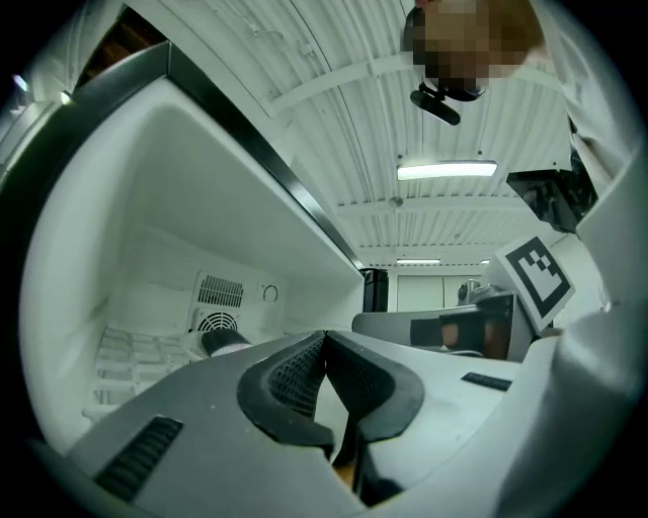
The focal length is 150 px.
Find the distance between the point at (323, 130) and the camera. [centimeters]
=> 188.8 cm.
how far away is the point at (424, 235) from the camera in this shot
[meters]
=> 4.222 m.
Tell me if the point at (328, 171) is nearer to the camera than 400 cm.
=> Yes.
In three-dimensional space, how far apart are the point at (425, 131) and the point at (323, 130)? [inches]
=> 58.7 in.
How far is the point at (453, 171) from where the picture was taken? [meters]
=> 1.655 m.
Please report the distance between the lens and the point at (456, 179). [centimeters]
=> 216.7 cm.
